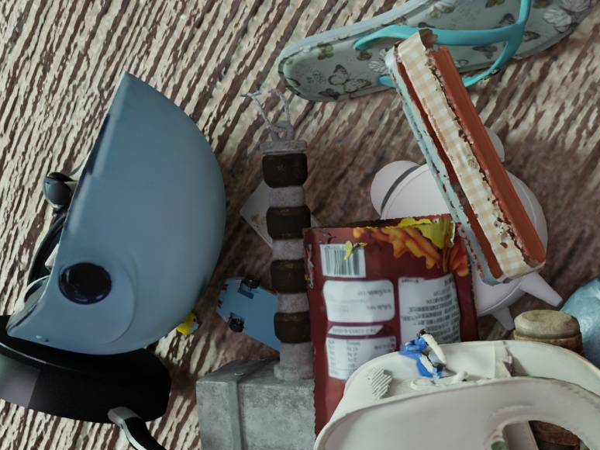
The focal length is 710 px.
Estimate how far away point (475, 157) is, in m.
0.461
